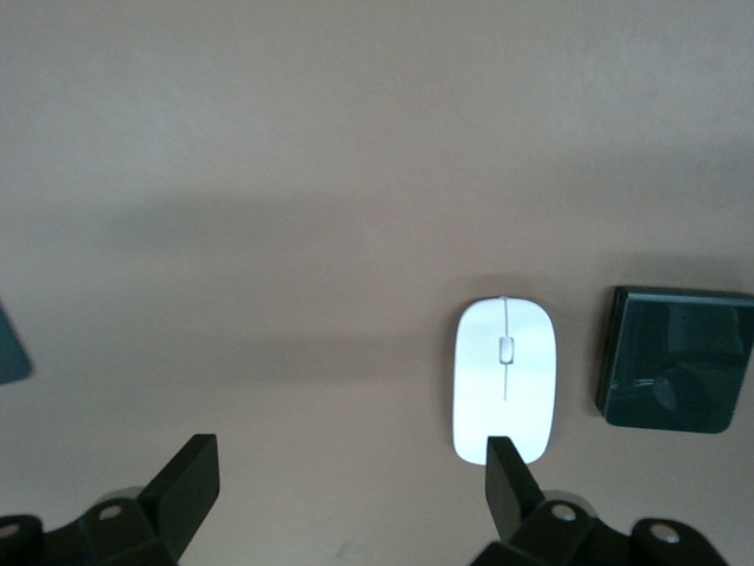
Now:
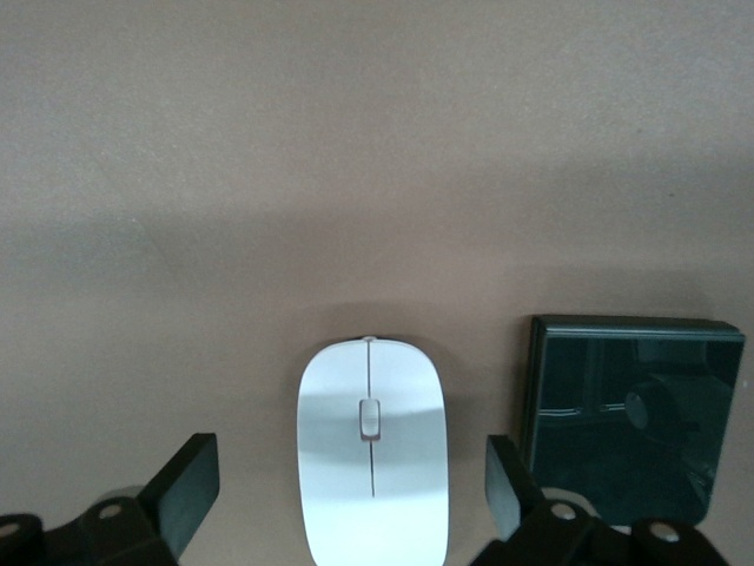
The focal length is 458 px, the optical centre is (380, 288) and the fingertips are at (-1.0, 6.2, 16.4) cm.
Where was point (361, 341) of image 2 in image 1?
[498, 298]
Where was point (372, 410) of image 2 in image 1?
[508, 344]
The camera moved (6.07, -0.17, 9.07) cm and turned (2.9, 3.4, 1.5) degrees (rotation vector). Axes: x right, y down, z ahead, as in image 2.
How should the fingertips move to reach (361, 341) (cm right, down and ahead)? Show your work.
Same point in image 1: (498, 298)
Lens distortion: small
With the camera's turn undone = (498, 298) rotated by (-2.9, -3.4, -1.5) degrees = (470, 318)
Shift in x = 470 - 361 = 109 px
Pixels from centre = 470 - 380 = 90 px
Depth = (focal length · move right - pixels from centre · move ahead) / shift = (458 · 6.07 - 90 · 9.07) / 109 = (2780.06 - 816.3) / 109 = 1963.76 / 109 = 18.0 cm
Right of the camera = (x - centre x) · depth / focal length = (361 - 380) · 18.0 / 458 = -0.7 cm
Down from the camera = (y - centre y) · depth / focal length = (341 - 288) · 18.0 / 458 = 2.1 cm
From the fingertips = (right, down, depth) - fingertips = (-0.7, 2.1, 18.0) - (-1.0, 6.2, 16.4) = (0.3, -4.1, 1.6) cm
Between the fingers? no
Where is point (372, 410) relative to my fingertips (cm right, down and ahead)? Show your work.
Same point in image 1: (508, 344)
Lens distortion: small
With the camera's turn undone = (508, 344) rotated by (-2.9, -3.4, -1.5) degrees = (482, 364)
Shift in x = 482 - 372 = 110 px
Pixels from centre = 482 - 380 = 102 px
Depth = (focal length · move right - pixels from centre · move ahead) / shift = (458 · 6.07 - 102 · 9.07) / 110 = (2780.06 - 925.14) / 110 = 1854.92 / 110 = 16.9 cm
Right of the camera = (x - centre x) · depth / focal length = (372 - 380) · 16.9 / 458 = -0.3 cm
Down from the camera = (y - centre y) · depth / focal length = (410 - 288) · 16.9 / 458 = 4.5 cm
From the fingertips = (right, down, depth) - fingertips = (-0.3, 4.5, 16.9) - (-1.0, 6.2, 16.4) = (0.7, -1.7, 0.5) cm
Between the fingers? maybe
